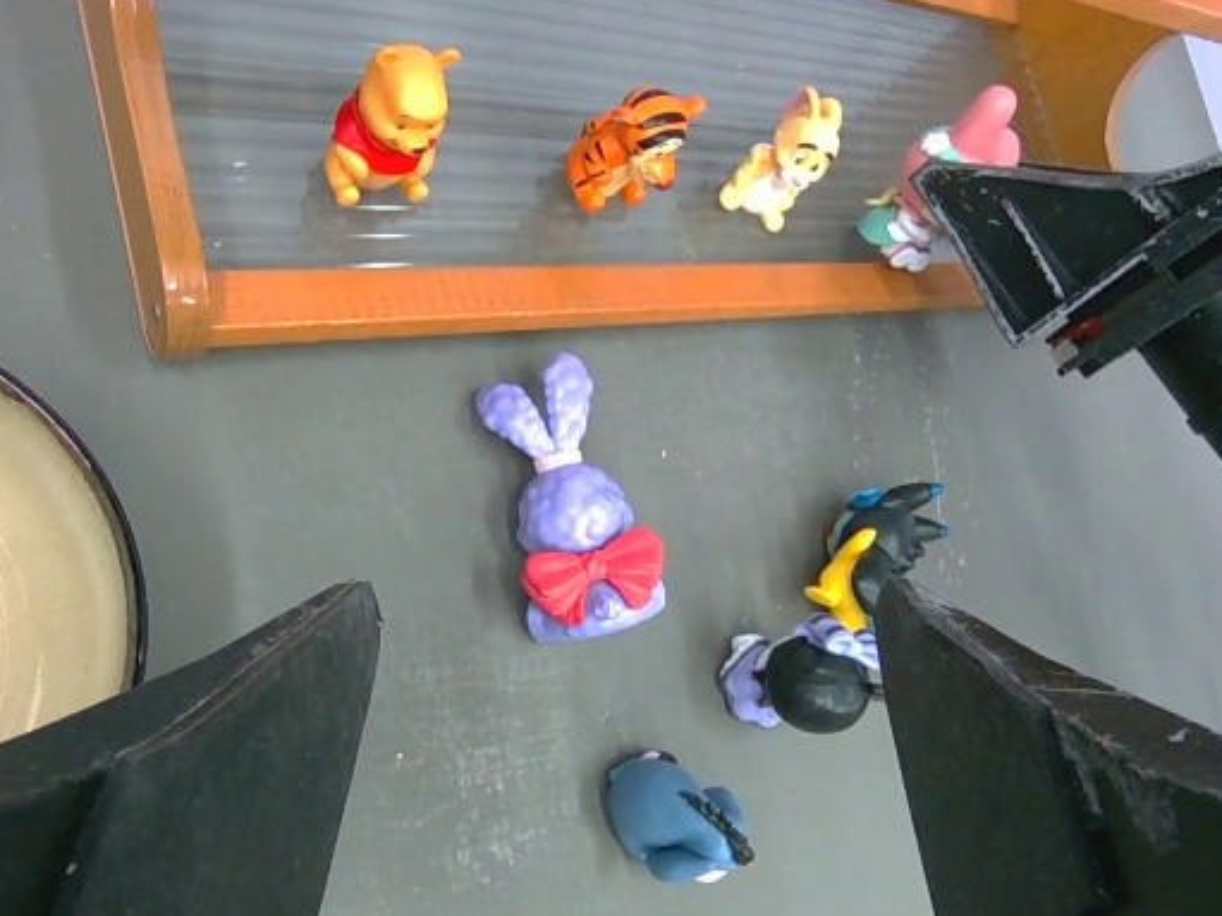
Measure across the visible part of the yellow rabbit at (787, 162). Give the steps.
Actual span ≈ 5.2 cm
Opposite edges: (747, 211), (838, 100)
Span in pixels = √((838 - 747)² + (211 - 100)²) = 144 px
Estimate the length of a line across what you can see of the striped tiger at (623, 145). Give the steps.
Actual span ≈ 3.4 cm
Opposite edges: (585, 129), (675, 168)
Span in pixels = √((675 - 585)² + (168 - 129)²) = 98 px
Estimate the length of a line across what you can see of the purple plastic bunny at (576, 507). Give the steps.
Actual span ≈ 8.7 cm
Opposite edges: (545, 370), (606, 634)
Span in pixels = √((606 - 545)² + (634 - 370)²) = 271 px
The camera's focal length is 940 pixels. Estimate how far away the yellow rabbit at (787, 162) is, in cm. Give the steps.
Distance = focal length × actual span / span in pixels = 940 × 5.2 / 144 = 33.9 cm
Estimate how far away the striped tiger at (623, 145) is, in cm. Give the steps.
Distance = focal length × actual span / span in pixels = 940 × 3.4 / 98 = 32.6 cm
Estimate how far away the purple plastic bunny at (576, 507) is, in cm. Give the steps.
Distance = focal length × actual span / span in pixels = 940 × 8.7 / 271 = 30.2 cm
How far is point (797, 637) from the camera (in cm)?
30.9
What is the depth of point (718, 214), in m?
0.387
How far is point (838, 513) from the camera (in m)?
0.382
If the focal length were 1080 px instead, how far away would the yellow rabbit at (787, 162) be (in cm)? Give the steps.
Distance = focal length × actual span / span in pixels = 1080 × 5.2 / 144 = 39.0 cm
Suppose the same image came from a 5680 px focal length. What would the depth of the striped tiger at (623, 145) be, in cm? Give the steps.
Distance = focal length × actual span / span in pixels = 5680 × 3.4 / 98 = 197.1 cm
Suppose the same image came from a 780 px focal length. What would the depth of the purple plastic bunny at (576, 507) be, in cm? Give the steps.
Distance = focal length × actual span / span in pixels = 780 × 8.7 / 271 = 25.0 cm
